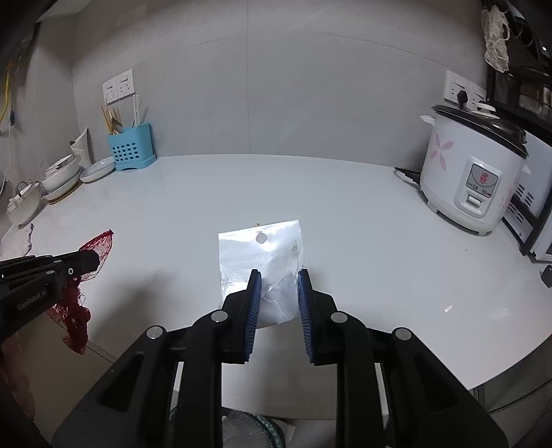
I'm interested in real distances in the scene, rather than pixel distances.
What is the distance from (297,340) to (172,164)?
0.559 m

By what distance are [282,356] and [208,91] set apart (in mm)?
587

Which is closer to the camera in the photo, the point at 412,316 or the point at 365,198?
the point at 412,316

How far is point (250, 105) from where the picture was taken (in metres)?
0.476

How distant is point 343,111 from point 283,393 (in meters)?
0.548

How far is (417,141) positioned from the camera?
18.02 inches

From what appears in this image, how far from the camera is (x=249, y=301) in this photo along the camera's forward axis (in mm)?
88

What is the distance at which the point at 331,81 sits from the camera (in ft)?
1.353

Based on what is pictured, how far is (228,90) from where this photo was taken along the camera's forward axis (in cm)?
45.4

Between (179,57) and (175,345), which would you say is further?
(179,57)

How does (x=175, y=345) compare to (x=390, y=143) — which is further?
(x=390, y=143)

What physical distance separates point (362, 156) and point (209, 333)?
1.839ft

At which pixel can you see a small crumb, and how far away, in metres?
(448,309), 0.190 metres

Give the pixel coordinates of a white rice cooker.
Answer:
(473, 172)

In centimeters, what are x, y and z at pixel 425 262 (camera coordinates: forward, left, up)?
(25.4, -21.0, -5.5)

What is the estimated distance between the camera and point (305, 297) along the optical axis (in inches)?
3.61

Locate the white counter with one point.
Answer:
[310,192]

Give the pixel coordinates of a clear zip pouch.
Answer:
(262,253)

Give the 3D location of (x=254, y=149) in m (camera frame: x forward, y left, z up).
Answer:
(0.551, 0.072, 0.205)

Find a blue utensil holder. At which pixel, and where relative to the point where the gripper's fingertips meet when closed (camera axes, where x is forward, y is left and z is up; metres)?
(131, 148), offset (0.366, 0.454, 0.268)

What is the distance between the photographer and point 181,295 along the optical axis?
0.217 m

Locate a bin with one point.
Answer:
[248, 430]

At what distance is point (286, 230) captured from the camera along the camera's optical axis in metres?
0.155
